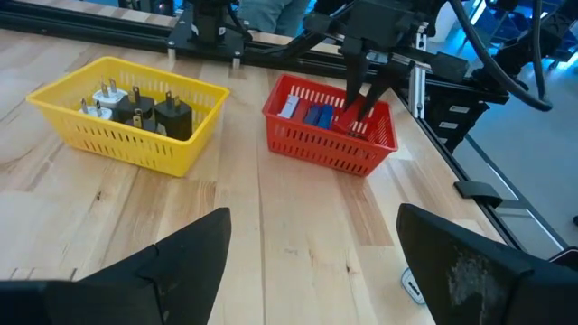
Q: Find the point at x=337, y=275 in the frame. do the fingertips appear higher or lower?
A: Higher.
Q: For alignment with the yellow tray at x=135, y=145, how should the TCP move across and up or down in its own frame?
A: 15.5 centimetres to the left and 2.0 centimetres down.
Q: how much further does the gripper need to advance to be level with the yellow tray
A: 16.4 centimetres.
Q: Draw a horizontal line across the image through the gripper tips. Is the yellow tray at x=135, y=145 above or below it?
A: Above.
